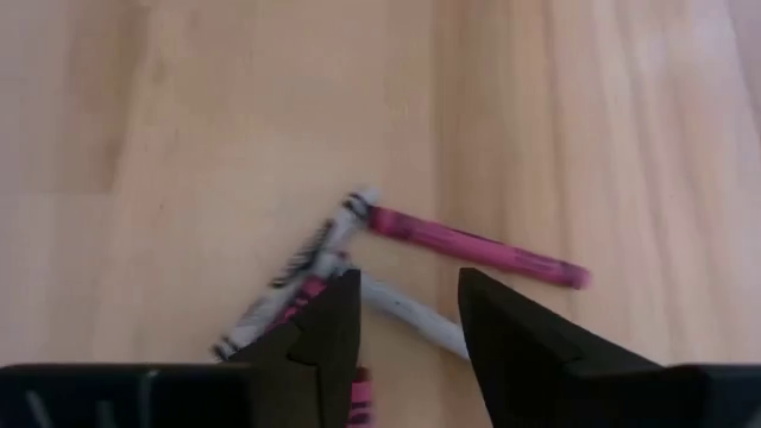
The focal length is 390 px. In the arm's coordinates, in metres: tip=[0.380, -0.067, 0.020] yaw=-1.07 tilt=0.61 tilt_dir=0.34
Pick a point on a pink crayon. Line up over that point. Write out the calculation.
Pink crayon: pixel (477, 252)
Where the gripper would land: (400, 288)
Offset right in the picture ≈ 0.026 m
Offset up in the picture ≈ 0.012 m
Picture right, in the arm's axes = (cos(yaw), sin(yaw)) = (cos(-1.07), sin(-1.07)) = (0.480, -0.877)
Picture up, in the arm's axes = (-sin(yaw), cos(yaw)) = (0.877, 0.480)
Move = offset right * picture right + offset up * picture up = 0.026 * (0.480, -0.877) + 0.012 * (0.877, 0.480) = (0.023, -0.017) m
Goal = tip + move = (0.380, -0.067) + (0.023, -0.017) = (0.403, -0.084) m
Length of the move = sqrt(0.023^2 + (-0.017)^2) = 0.029 m
Lined up before moving (within 0.02 m)? 0.029 >= 0.02, so no
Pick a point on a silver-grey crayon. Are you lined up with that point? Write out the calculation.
Silver-grey crayon: pixel (398, 306)
Where the gripper would land: (400, 288)
Offset right in the picture ≈ 0.000 m
Offset up in the picture ≈ -0.006 m
Picture right, in the arm's axes = (cos(yaw), sin(yaw)) = (cos(-1.07), sin(-1.07)) = (0.480, -0.877)
Picture up, in the arm's axes = (-sin(yaw), cos(yaw)) = (0.877, 0.480)
Move = offset right * picture right + offset up * picture up = 0.000 * (0.480, -0.877) + (-0.006) * (0.877, 0.480) = (-0.005, -0.003) m
Goal = tip + move = (0.380, -0.067) + (-0.005, -0.003) = (0.375, -0.070) m
Length of the move = sqrt((-0.005)^2 + (-0.003)^2) = 0.006 m
Lined up (within 0.02 m)? 0.006 < 0.02, so yes
